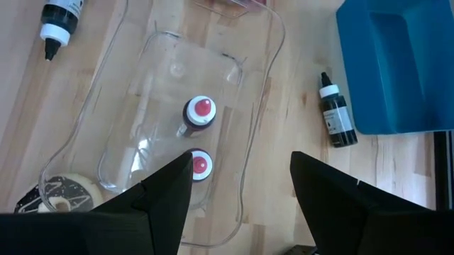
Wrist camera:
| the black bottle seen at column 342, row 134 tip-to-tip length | 4.7 inches |
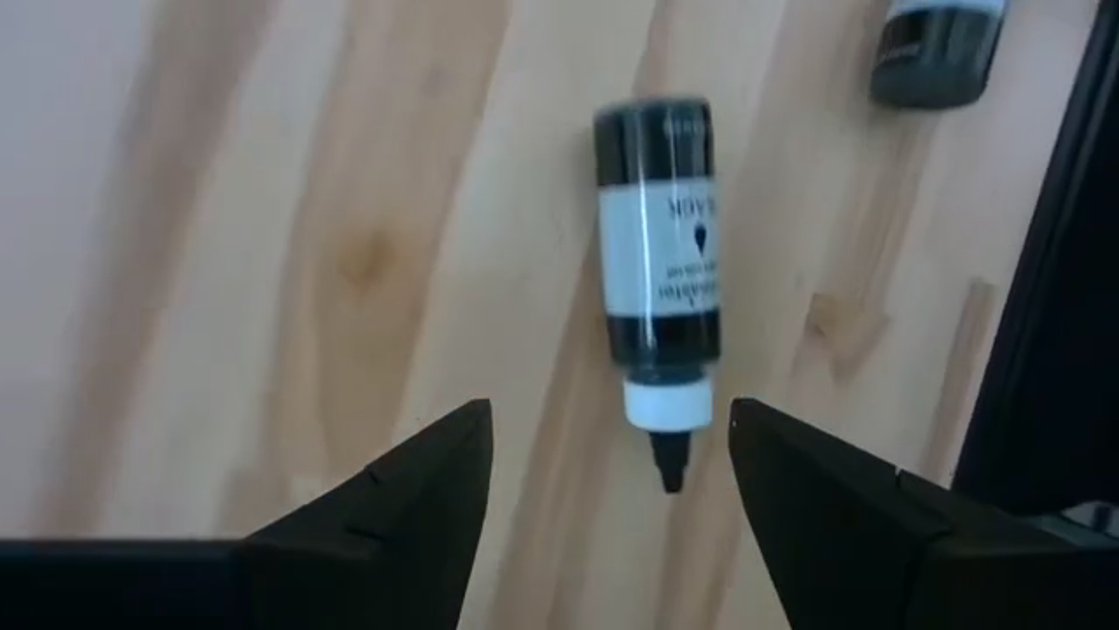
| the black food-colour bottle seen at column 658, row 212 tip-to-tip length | 4.9 inches |
